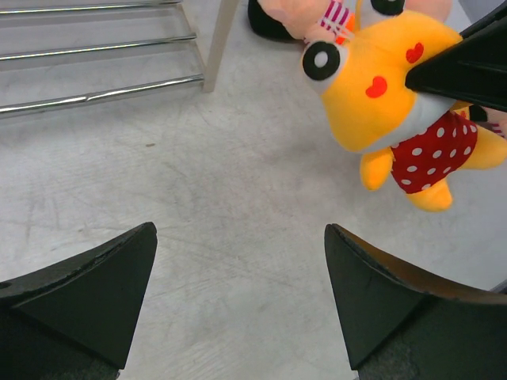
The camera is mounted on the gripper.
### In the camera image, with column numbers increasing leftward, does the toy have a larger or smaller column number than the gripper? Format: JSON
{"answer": "smaller"}

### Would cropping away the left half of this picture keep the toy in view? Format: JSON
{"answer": "yes"}

